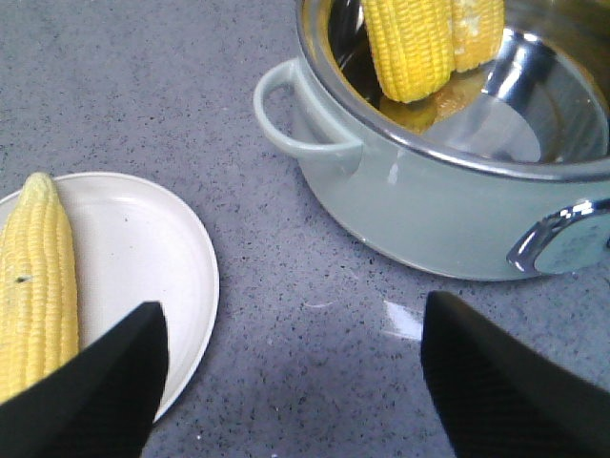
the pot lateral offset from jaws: right: 96 mm
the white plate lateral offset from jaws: left: 104 mm
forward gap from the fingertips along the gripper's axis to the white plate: 206 mm
